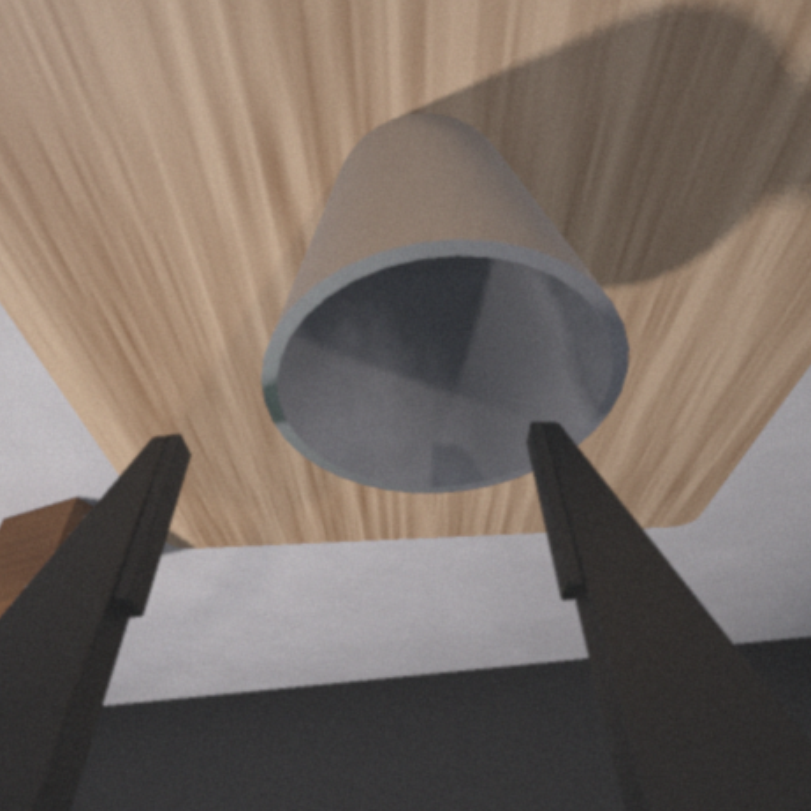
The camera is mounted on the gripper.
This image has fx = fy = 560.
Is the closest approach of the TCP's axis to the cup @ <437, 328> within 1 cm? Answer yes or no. No.
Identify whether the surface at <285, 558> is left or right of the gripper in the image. Left.
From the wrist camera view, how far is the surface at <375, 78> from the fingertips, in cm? 9.3 cm.
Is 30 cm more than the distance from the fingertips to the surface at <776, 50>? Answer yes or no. Yes.
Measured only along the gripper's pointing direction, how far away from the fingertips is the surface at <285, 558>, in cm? 8.8 cm.
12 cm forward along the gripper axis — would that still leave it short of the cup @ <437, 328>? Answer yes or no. No.
